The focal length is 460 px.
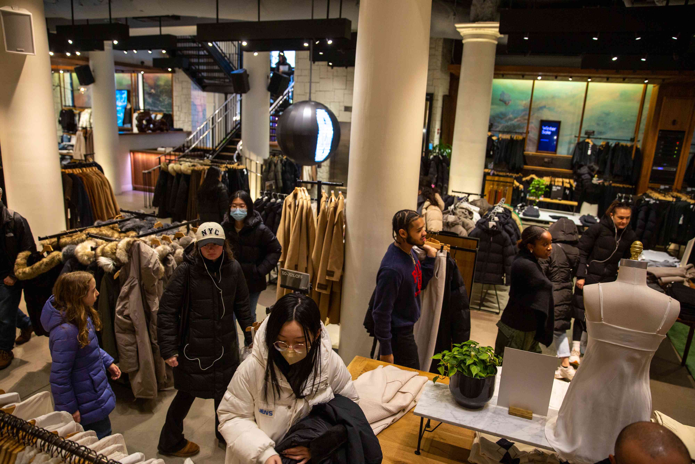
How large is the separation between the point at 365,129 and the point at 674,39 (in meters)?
4.07

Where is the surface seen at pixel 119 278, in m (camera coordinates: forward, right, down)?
(3.51, -1.72, 0.35)

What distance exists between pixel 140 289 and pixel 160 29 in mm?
6326

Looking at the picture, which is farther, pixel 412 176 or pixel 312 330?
pixel 412 176

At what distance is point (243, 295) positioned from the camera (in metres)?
3.12

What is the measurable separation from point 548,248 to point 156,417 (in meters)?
3.13

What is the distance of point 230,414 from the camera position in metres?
1.70

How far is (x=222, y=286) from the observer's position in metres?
2.94

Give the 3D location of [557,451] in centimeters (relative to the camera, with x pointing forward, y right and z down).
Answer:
(193, 87, 91)

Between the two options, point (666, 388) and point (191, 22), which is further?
point (191, 22)

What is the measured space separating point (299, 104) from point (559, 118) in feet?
33.2

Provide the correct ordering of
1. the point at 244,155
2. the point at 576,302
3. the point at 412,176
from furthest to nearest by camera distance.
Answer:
the point at 244,155, the point at 576,302, the point at 412,176

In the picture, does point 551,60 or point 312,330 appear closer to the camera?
point 312,330

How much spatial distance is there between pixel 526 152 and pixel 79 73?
11.3 meters

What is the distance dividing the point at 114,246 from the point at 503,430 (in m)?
2.90

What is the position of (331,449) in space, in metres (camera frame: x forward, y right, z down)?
(1.64, -0.06, 0.77)

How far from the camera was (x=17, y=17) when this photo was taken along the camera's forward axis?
5.04 m

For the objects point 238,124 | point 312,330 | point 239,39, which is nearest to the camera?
point 312,330

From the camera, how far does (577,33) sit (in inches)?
195

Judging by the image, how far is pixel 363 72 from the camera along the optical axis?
3.73 m

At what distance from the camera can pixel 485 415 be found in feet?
6.98

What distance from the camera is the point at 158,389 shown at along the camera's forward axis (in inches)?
149

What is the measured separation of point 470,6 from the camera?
896cm
